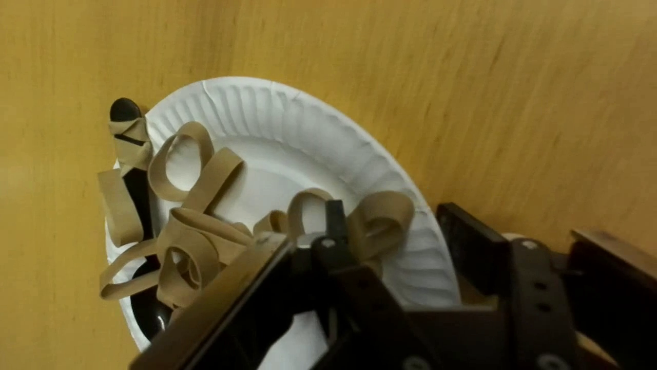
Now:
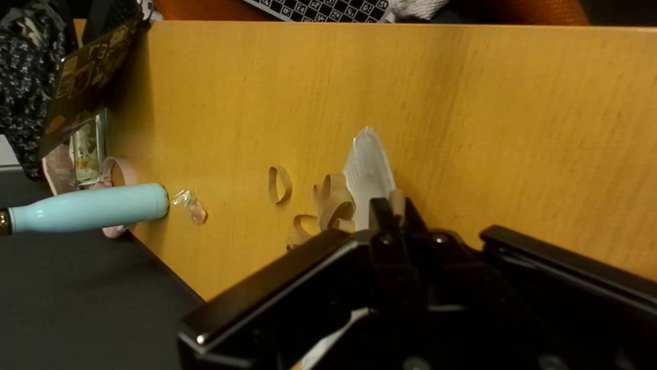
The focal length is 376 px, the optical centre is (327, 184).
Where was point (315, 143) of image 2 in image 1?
[43, 127]
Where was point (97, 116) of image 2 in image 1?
out of view
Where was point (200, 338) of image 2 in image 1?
on the gripper
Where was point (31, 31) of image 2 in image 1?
out of view
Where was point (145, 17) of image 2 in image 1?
out of view
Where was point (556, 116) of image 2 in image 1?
[362, 108]
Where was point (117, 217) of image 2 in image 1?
out of view
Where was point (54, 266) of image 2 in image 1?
out of view
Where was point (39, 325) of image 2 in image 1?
out of view
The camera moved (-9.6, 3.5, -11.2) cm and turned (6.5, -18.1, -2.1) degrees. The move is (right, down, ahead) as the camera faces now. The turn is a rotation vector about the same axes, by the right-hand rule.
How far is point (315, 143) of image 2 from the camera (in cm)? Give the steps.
Same point in image 1: (43, 127)
Lens distortion: small
Corrected for the turn = (43, 127) rotated by (-6.5, 18.1, 2.1) degrees = (201, 169)
Shift in x = 201 − 315 = -114 px
Pixels from centre = 201 − 327 = -126 px
Depth = (focal length × move right − pixels from centre × move ahead) / shift = (376 × (-9.6) − (-126) × (-11.2)) / (-114) = (-3609.6 − 1411.2) / (-114) = -5020.8 / (-114) = 44.0 cm
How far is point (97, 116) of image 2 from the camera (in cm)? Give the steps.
Same point in image 1: out of view, so can't triangulate
Estimated depth ≈ 86.9 cm
